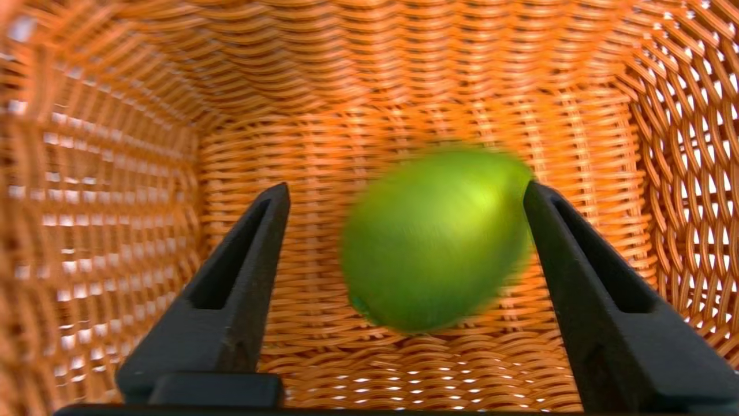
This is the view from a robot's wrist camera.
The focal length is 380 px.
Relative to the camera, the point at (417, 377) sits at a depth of 16.1 cm.
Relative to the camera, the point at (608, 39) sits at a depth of 17.5 cm.
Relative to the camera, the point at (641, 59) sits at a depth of 18.1 cm.
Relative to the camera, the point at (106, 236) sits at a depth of 14.3 cm.
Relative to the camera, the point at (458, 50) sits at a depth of 17.0 cm.
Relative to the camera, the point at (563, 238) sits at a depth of 9.5 cm.
